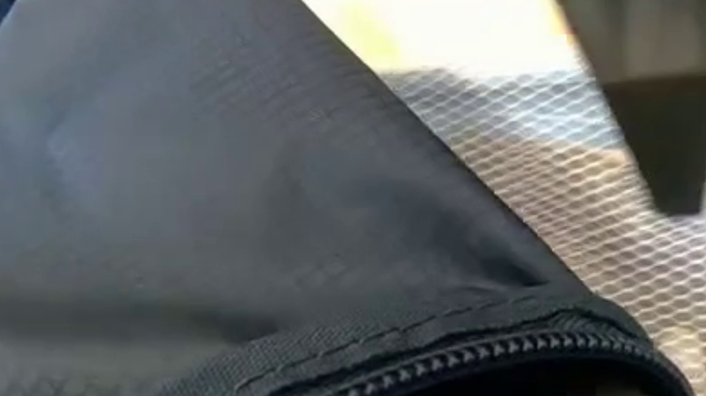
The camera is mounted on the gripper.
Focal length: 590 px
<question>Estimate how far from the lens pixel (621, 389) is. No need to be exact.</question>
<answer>Maybe 65 mm.</answer>
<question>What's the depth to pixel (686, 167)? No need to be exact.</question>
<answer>I'd estimate 135 mm.</answer>
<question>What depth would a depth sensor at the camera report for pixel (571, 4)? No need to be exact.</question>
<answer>About 133 mm.</answer>
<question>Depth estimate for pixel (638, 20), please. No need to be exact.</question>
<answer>Depth: 127 mm.</answer>
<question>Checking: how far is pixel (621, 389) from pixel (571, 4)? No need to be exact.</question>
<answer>I'd say 98 mm.</answer>
